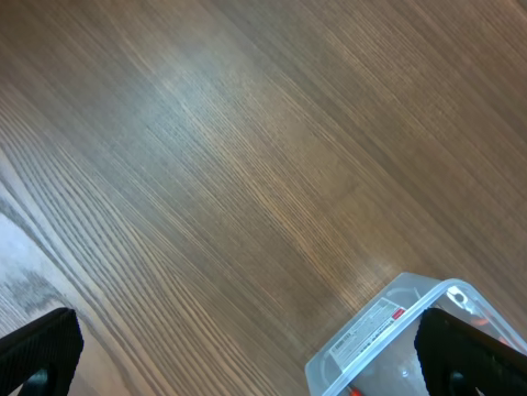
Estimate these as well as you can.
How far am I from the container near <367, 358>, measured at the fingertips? Around 24.8 centimeters.
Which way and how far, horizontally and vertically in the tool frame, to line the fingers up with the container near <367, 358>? 9.7 centimeters to the right and 18.0 centimeters down.
